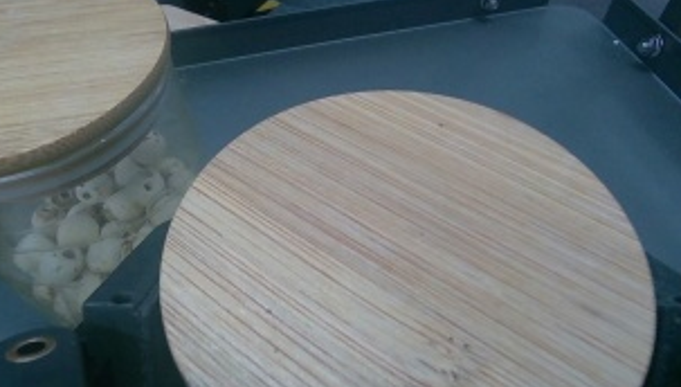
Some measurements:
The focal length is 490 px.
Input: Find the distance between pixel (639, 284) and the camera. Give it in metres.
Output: Around 0.067 m.
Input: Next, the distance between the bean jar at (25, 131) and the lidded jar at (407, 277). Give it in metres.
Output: Around 0.074 m.
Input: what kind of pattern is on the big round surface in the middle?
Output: Thin, straight wood-grain stripes
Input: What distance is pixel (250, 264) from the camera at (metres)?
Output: Around 0.069 m.
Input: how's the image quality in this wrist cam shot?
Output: It's a bit soft and dim, with low-res detail.
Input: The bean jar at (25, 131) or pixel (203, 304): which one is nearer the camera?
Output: Pixel (203, 304).
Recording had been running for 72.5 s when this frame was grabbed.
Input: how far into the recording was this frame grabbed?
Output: It was grabbed 72.5 s into the recording.
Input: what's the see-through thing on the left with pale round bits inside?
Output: It's a clear jar with a wooden lid.
